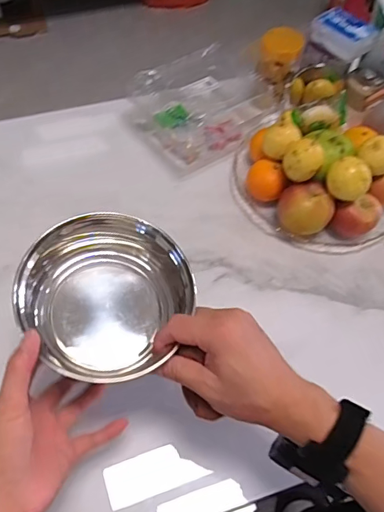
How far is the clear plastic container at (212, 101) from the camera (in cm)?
73.6
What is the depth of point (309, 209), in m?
0.609
